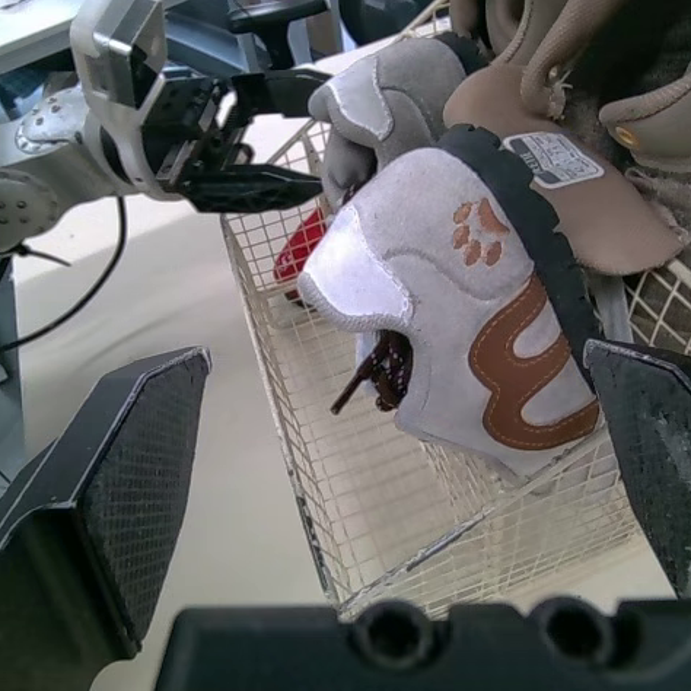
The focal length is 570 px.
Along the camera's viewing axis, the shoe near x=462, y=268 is 14.9 cm out.
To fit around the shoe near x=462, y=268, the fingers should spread 7.3 cm.
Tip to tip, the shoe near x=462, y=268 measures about 10.4 cm.
